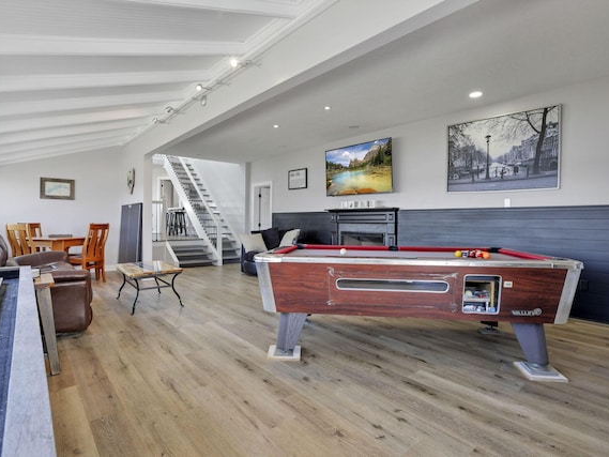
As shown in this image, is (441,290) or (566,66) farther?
(566,66)

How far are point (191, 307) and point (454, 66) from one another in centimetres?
395

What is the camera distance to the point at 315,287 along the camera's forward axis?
2.48 metres

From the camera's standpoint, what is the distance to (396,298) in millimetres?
2403

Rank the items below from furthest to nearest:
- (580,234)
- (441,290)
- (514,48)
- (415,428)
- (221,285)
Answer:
1. (221,285)
2. (580,234)
3. (514,48)
4. (441,290)
5. (415,428)

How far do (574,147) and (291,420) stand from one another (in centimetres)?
412

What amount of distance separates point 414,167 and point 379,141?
744 mm

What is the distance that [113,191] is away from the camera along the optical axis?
7.76 meters

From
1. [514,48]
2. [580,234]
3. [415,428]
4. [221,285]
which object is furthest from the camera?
[221,285]

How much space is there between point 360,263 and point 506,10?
2.11 m

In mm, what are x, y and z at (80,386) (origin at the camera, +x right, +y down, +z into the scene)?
(-1457, 1034, 2200)

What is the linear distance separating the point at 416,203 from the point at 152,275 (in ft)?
12.7

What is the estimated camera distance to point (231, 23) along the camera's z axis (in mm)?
2786

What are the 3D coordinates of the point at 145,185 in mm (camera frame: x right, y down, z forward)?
(-3029, -815, 6381)

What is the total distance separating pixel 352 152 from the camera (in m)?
5.92

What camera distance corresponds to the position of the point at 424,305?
2.36 metres

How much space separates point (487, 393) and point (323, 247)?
190 cm

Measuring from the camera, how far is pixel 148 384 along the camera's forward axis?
2.22 m

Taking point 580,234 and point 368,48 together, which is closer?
point 368,48

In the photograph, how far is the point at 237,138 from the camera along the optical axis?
245 inches

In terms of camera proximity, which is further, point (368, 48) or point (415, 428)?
point (368, 48)

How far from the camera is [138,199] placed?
659cm

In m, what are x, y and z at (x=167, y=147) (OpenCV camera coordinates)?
(-2.41, -1.43, 5.89)
